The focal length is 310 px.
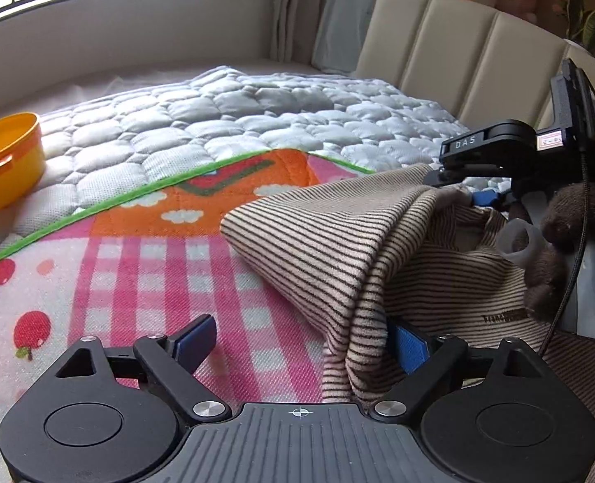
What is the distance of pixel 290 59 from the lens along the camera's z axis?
1.369 m

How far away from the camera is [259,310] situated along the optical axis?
0.565 ft

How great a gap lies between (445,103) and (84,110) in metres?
0.763

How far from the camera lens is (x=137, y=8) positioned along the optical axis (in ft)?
2.861

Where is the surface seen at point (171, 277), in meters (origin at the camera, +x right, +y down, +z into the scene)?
(-0.076, 0.022, 0.174)

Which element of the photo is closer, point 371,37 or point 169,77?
point 371,37

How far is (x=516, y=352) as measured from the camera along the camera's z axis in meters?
0.078

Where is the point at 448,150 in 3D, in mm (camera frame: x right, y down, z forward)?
(120, -73, 218)

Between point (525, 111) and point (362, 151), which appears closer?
point (362, 151)

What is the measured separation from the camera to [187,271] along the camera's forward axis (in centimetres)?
18.1

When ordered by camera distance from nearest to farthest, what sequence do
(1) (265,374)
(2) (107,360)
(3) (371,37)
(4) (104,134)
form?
(2) (107,360)
(1) (265,374)
(4) (104,134)
(3) (371,37)

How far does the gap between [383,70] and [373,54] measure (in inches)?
2.52

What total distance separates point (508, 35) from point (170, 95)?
71.4cm

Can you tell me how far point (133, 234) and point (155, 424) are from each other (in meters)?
0.169

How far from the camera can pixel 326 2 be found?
1190 millimetres

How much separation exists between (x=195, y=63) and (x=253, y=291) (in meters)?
1.289

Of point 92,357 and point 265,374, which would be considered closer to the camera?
point 92,357

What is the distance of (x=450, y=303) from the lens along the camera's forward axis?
182 mm

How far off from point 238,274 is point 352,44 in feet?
4.763

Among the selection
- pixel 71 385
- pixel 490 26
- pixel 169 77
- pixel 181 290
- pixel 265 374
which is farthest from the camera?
pixel 169 77

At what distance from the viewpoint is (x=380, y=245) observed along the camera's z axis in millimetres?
139

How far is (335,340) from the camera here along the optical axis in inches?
5.33

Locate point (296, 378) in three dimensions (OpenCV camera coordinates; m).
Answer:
(-0.001, 0.069, 0.145)
